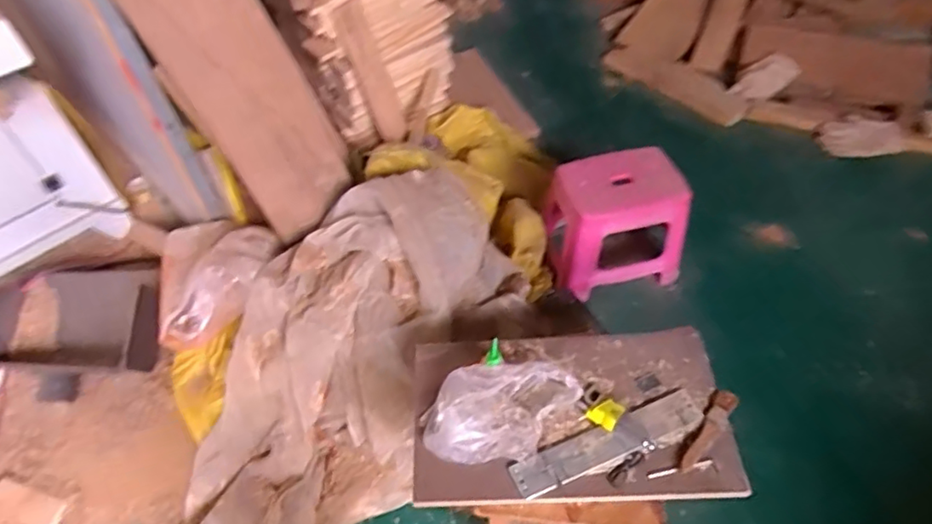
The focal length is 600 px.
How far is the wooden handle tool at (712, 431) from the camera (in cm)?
97.8
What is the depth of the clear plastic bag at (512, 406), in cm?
101.3
